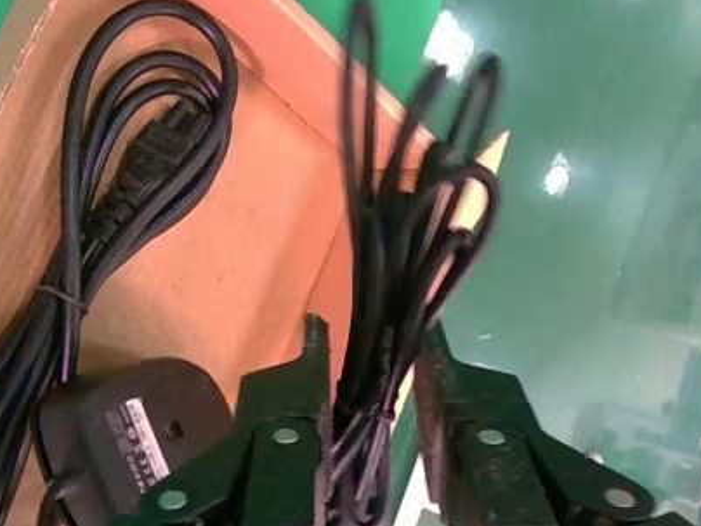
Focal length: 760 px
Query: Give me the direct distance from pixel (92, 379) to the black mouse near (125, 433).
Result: 2.2 centimetres.
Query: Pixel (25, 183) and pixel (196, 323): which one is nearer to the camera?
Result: Pixel (25, 183).
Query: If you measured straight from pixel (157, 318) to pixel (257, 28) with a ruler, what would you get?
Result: 11.9 centimetres.
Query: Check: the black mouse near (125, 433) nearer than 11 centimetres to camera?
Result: No.
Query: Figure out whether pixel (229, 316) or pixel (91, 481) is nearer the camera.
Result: Pixel (91, 481).
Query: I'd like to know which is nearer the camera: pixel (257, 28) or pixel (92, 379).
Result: Pixel (92, 379).
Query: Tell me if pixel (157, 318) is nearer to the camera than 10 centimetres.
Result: No.
